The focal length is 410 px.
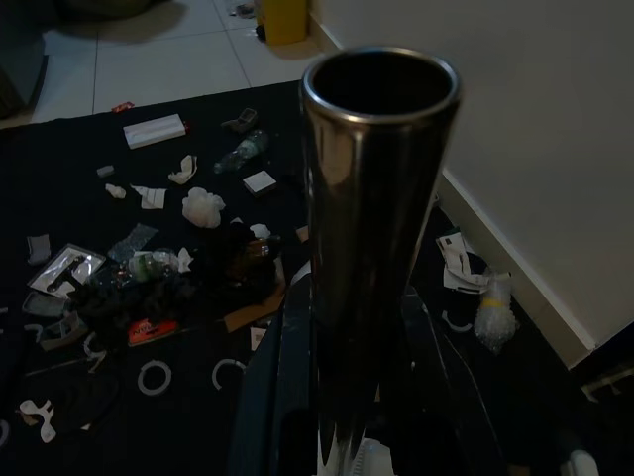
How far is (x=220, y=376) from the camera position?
74.8 centimetres

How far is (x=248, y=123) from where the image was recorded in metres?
1.239

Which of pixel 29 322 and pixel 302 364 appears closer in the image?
pixel 302 364

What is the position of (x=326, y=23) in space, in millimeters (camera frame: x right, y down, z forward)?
(27, -814, 1522)

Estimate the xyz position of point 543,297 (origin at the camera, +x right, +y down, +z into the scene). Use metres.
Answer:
(0.428, 0.115, 0.759)

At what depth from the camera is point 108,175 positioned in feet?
3.664

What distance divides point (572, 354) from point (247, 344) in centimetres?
61.0

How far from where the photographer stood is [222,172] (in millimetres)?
1100

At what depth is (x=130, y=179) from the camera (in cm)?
110.1

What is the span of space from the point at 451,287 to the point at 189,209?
0.622 m

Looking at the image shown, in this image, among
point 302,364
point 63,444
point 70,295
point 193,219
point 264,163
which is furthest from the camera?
point 264,163

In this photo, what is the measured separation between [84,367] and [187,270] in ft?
0.859

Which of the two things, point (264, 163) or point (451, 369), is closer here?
point (451, 369)

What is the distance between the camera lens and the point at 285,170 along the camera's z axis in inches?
44.06

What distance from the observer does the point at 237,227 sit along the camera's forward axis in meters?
0.808

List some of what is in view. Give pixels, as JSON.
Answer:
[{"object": "metal tube", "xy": [376, 198]}]

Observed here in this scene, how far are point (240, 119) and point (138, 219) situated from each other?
45.6 cm

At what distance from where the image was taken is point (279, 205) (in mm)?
1030
